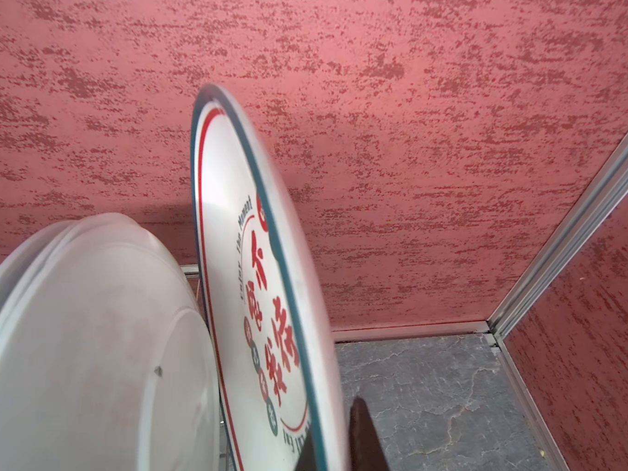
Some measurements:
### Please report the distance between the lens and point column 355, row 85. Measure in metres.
Approximately 0.314 m

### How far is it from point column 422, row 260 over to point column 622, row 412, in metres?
Approximately 0.349 m

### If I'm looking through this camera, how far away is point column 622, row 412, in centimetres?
Approximately 41.5 cm

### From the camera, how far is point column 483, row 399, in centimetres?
Approximately 53.3 cm

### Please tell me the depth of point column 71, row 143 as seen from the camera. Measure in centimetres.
Approximately 33.5 cm

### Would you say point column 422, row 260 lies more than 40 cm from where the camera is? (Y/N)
Y

